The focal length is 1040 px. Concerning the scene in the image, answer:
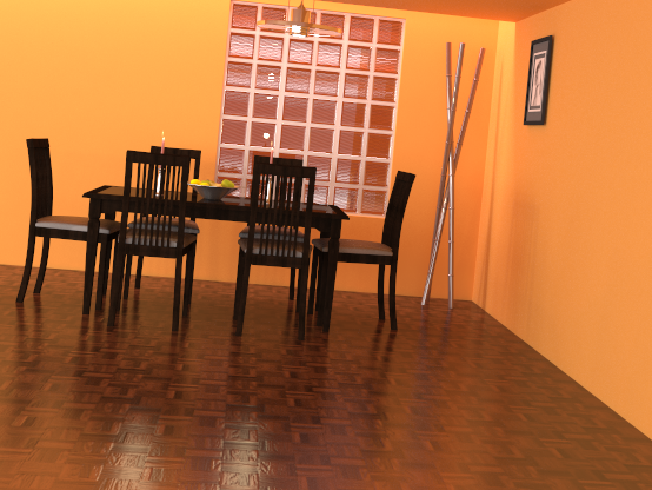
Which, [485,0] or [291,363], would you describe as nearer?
[291,363]

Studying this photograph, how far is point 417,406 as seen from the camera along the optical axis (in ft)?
12.6

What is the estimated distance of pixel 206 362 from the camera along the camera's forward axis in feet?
14.0

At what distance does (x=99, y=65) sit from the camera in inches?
247

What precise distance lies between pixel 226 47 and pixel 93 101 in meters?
0.86

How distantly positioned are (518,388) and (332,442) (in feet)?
4.05

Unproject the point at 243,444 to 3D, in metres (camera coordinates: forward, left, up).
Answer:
(3.21, 0.25, -0.60)

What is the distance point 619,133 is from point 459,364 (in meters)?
1.24

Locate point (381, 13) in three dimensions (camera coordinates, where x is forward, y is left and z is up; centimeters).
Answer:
(635, -34, 143)

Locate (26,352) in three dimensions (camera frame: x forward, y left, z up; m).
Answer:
(4.15, 1.16, -0.41)

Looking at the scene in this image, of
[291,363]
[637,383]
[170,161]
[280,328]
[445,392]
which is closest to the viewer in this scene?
[637,383]

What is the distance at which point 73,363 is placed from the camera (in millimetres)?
4049

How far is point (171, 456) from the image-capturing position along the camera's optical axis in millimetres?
3046

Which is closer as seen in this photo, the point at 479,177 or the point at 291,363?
the point at 291,363

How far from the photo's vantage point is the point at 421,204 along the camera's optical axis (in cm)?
650

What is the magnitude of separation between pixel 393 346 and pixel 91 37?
2777 mm

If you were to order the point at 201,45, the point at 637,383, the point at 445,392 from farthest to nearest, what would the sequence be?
the point at 201,45, the point at 445,392, the point at 637,383

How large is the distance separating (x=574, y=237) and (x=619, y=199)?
0.55m

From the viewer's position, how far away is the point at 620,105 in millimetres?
4173

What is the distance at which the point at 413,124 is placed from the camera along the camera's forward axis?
6442 mm

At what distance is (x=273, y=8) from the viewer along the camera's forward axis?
6317 millimetres

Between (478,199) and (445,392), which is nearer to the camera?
(445,392)

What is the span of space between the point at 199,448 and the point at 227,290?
3.02 m
